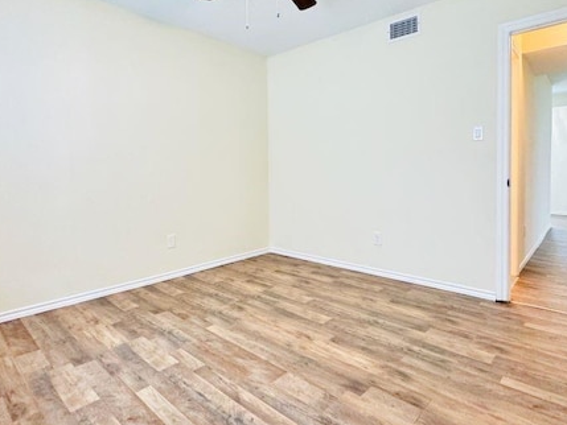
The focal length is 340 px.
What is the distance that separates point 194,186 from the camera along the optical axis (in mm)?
3444

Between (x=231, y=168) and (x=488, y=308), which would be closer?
(x=488, y=308)

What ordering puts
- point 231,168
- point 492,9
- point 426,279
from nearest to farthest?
point 492,9 < point 426,279 < point 231,168

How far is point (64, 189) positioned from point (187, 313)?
1.36 m

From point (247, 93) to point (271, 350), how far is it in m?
2.89

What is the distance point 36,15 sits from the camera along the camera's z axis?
2.28 metres

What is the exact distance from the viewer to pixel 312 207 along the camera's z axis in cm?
386

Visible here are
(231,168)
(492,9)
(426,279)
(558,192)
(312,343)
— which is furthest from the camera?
(558,192)

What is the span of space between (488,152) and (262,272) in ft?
7.38

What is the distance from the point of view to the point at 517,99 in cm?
316

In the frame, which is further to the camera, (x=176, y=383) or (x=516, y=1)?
(x=516, y=1)

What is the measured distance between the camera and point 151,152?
3055mm

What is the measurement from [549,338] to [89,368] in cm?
264

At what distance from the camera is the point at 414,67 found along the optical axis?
293cm

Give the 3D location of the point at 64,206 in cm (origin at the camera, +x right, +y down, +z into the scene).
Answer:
(-172, -6, 257)

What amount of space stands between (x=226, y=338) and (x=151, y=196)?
1.58 m

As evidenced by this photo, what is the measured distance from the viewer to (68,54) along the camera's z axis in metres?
2.46

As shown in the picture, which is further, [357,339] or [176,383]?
[357,339]

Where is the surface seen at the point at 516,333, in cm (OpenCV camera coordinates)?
(142, 73, 226)

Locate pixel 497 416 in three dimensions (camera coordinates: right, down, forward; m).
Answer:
(0.88, 0.83, 1.55)

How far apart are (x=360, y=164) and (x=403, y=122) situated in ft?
1.89

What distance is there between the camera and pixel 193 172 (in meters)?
3.41

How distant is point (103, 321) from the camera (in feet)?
7.87
